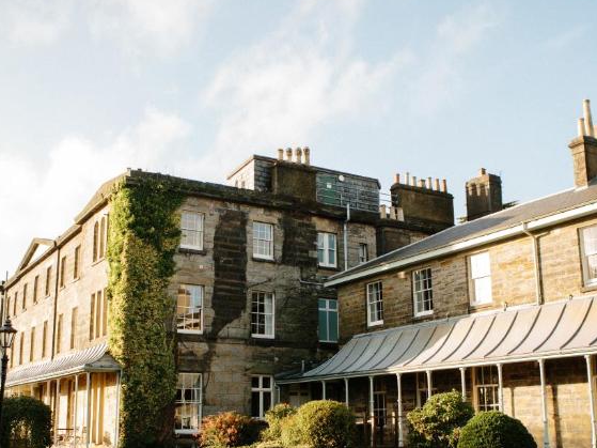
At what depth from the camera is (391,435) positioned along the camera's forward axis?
978 inches

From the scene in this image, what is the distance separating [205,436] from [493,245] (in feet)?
38.0

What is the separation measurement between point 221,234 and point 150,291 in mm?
4038

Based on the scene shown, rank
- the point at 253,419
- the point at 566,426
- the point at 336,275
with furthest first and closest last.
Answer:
the point at 336,275, the point at 253,419, the point at 566,426

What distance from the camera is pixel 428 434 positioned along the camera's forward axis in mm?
19958

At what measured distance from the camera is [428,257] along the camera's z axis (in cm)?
2514

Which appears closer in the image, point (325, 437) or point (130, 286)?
point (325, 437)

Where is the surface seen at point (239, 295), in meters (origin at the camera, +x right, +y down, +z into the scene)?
(-2.38, 2.90, 29.18)

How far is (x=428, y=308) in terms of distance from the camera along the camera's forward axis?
1003 inches

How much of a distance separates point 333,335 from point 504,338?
447 inches

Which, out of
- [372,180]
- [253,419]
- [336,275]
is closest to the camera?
[253,419]

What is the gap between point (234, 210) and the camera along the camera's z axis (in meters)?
29.9

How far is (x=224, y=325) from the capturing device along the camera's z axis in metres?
28.5

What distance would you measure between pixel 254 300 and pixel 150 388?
5917 millimetres

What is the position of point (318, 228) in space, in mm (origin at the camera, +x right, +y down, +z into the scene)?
(885, 206, 32104)

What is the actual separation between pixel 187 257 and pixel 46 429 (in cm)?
881

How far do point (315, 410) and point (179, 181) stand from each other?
11552mm

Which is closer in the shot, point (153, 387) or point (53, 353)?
point (153, 387)

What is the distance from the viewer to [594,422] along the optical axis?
18350 millimetres

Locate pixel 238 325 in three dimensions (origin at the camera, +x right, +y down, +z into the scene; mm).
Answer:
(-2395, 4064, 28855)

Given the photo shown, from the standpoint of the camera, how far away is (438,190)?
118 feet

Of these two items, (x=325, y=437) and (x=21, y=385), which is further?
(x=21, y=385)

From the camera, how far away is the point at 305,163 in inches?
1322
